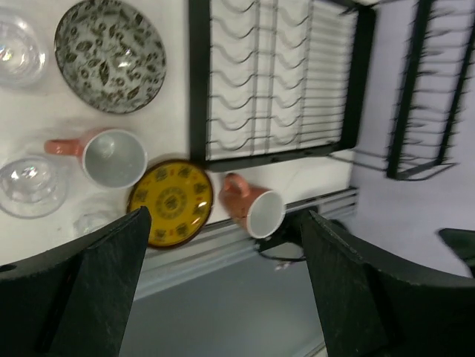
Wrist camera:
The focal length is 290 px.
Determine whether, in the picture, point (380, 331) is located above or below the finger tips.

Point (380, 331) appears below the finger tips in the picture.

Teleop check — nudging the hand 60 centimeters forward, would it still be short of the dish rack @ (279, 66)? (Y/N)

N.

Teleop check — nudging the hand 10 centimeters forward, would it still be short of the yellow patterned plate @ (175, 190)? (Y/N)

Y.

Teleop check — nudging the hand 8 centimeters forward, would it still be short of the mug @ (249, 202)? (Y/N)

Y.

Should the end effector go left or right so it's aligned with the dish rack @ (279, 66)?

My answer: right.

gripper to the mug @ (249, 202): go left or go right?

Confirmed: right.

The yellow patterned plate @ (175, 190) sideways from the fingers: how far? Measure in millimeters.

Should be 95 millimeters to the left.

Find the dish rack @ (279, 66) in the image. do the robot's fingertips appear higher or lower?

The robot's fingertips are lower in the image.

